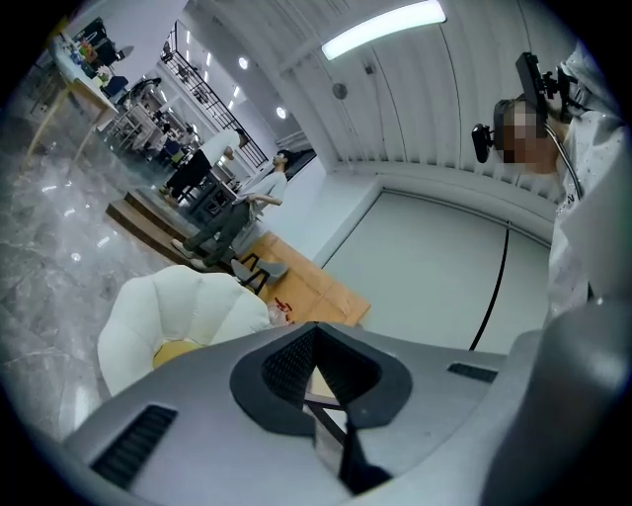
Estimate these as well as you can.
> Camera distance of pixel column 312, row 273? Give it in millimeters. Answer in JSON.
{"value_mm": 1511}
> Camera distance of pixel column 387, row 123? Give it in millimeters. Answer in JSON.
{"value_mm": 1372}
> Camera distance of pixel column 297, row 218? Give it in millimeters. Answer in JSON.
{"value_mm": 2253}
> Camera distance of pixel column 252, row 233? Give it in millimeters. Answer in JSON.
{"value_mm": 2492}
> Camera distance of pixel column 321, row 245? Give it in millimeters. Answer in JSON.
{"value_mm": 1717}
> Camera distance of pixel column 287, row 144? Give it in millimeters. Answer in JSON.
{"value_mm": 6214}
